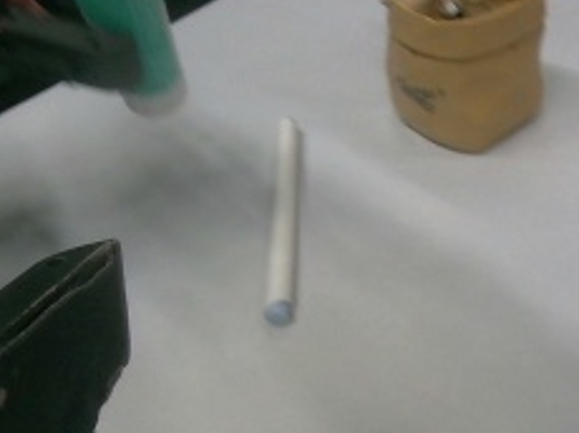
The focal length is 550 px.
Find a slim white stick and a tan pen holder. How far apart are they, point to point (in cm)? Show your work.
Slim white stick: at (280, 303), depth ~ 23.9 cm
Tan pen holder: at (461, 64), depth ~ 25.4 cm
Offset in the image plane ~ 13.7 cm
Depth offset = 25.4 - 23.9 = 1.5 cm
Distance = sqrt(offset in the image plane**2 + depth offset**2) = sqrt(13.7**2 + 1.5**2) = 13.8 cm
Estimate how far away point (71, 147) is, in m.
0.40
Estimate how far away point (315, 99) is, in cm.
36.4
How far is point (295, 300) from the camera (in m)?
0.25
